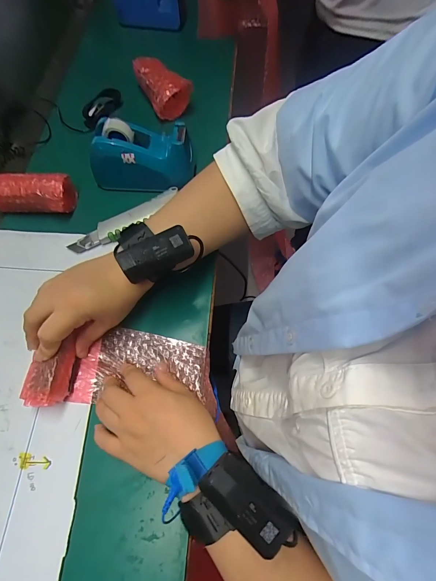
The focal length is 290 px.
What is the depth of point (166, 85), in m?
0.451
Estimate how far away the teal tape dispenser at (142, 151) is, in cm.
40.0
